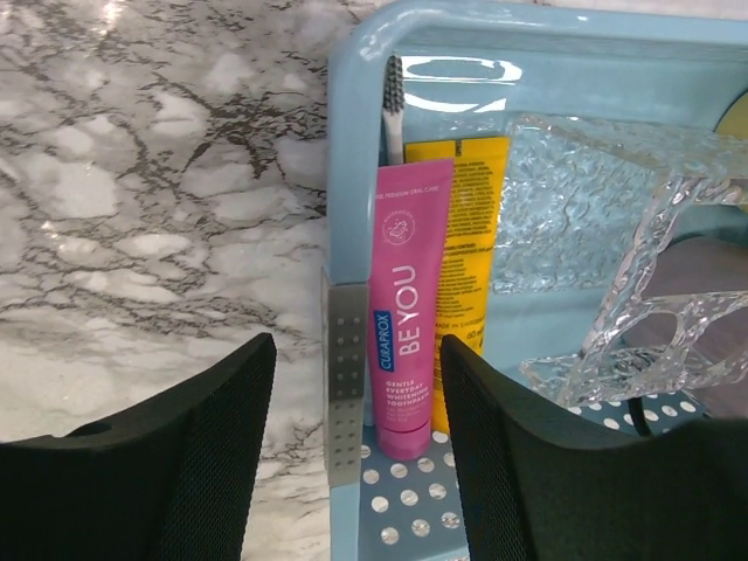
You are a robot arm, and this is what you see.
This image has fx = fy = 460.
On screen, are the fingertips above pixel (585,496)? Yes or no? Yes.
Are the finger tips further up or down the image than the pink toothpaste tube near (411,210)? Down.
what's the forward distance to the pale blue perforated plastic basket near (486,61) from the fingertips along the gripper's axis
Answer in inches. 4.2 inches.
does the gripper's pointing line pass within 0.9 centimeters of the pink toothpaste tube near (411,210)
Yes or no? No.
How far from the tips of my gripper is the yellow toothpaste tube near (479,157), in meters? 0.101 meters.
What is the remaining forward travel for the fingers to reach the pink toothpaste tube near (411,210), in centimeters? 5.5 centimeters.
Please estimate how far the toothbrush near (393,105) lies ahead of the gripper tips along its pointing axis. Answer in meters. 0.080 meters.
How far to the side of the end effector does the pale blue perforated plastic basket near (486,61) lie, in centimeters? Right 5.1 centimeters.
